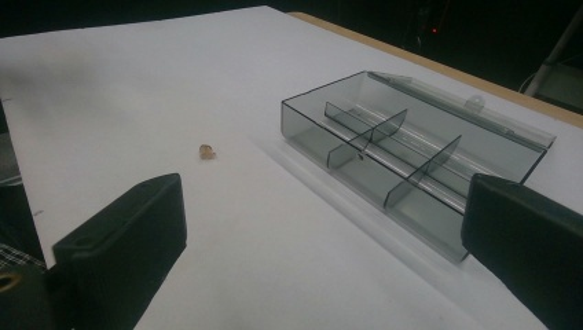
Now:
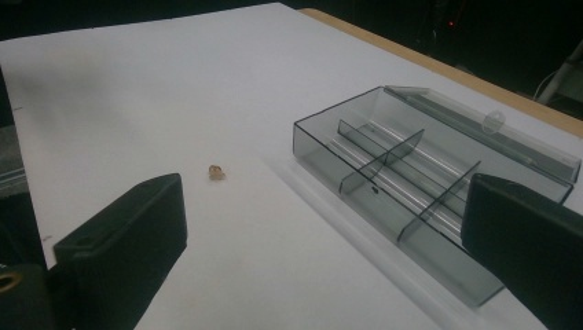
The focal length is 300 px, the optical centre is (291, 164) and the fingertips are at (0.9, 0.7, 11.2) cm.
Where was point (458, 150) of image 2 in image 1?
[440, 130]
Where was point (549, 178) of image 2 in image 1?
[524, 145]
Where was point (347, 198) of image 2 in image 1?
[335, 172]
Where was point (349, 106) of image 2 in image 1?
[335, 89]
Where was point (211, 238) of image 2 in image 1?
[202, 210]
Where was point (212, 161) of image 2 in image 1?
[202, 142]
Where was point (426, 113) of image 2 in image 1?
[409, 94]
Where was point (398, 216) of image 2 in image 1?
[383, 181]
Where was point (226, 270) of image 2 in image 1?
[217, 237]
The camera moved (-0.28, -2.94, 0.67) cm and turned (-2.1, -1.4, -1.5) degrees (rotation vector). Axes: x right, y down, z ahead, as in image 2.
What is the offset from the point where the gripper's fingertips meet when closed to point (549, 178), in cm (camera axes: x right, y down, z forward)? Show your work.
Same point in image 1: (524, 145)
Lens distortion: small
Corrected for the turn = (524, 145) rotated by (2.1, 1.4, 1.5) degrees = (537, 140)
Parallax in y = 140 - 178 = -38 px
Pixels from centre = 140 - 164 = -24 px
Depth = (focal length * move down - pixels from centre * move ahead) / parallax = (300 * (-2.94) - (-24) * 0.67) / (-38) = (-882 - (-16.08)) / (-38) = -865.92 / (-38) = 22.8 cm
Right of the camera ≈ 19.9 cm
Down from the camera ≈ 1.0 cm
From the fingertips = (right, down, depth) - fingertips = (19.9, 1.0, 22.8) - (0.9, 0.7, 11.2) = (19.0, 0.3, 11.6) cm
Would the fingertips close on that exact spot? no
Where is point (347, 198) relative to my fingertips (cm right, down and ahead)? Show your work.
Same point in image 1: (335, 172)
Lens distortion: small
Corrected for the turn = (335, 172) rotated by (2.1, 1.4, 1.5) degrees = (342, 162)
Parallax in y = 162 - 198 = -36 px
Pixels from centre = 162 - 164 = -2 px
Depth = (focal length * move down - pixels from centre * move ahead) / parallax = (300 * (-2.94) - (-2) * 0.67) / (-36) = (-882 - (-1.34)) / (-36) = -880.66 / (-36) = 24.5 cm
Right of the camera = (x - centre x) * depth / focal length = (347 - 291) * 24.5 / 300 = 4.6 cm
Down from the camera = (y - centre y) * depth / focal length = (198 - 164) * 24.5 / 300 = 2.8 cm
From the fingertips = (right, down, depth) - fingertips = (4.6, 2.8, 24.5) - (0.9, 0.7, 11.2) = (3.7, 2.1, 13.3) cm
Would the fingertips close on that exact spot? no
